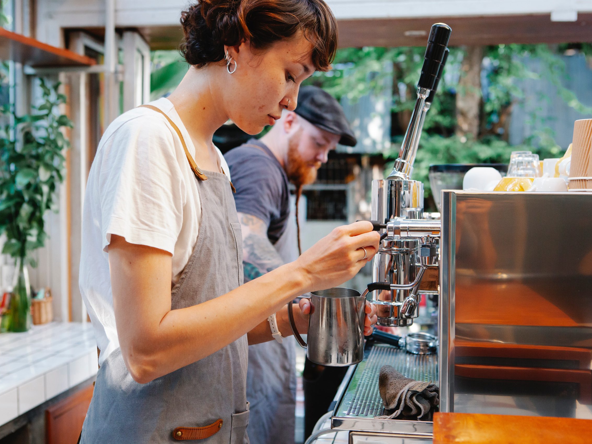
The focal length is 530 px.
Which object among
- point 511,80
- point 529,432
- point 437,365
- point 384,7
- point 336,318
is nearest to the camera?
point 529,432

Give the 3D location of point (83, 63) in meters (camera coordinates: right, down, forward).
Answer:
(-0.88, -0.66, 2.18)

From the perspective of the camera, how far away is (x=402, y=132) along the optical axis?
6.33m

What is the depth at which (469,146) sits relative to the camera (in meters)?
5.51

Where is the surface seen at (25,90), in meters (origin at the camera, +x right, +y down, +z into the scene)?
(-1.18, -0.57, 2.30)

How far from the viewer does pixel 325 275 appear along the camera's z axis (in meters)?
0.80

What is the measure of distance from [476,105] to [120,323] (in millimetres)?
5471

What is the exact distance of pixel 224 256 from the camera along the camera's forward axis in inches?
34.7

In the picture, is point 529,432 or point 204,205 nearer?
point 529,432

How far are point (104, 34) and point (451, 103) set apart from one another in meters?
4.33

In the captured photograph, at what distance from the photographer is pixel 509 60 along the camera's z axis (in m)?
5.49

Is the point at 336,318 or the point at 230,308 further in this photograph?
the point at 336,318

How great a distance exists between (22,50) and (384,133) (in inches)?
188

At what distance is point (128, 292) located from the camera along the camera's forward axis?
2.20 feet

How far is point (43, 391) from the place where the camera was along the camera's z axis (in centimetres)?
168

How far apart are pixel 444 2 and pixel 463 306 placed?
159cm

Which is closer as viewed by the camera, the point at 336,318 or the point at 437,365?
the point at 336,318

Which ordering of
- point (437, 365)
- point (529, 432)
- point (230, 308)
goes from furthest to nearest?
point (437, 365) → point (230, 308) → point (529, 432)

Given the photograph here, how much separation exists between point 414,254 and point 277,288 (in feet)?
0.93

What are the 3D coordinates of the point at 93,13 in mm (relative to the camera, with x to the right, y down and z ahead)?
(-840, -865, 2181)

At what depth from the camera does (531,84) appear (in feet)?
19.4

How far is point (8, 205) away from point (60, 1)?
887 millimetres

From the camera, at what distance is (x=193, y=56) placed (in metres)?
0.87
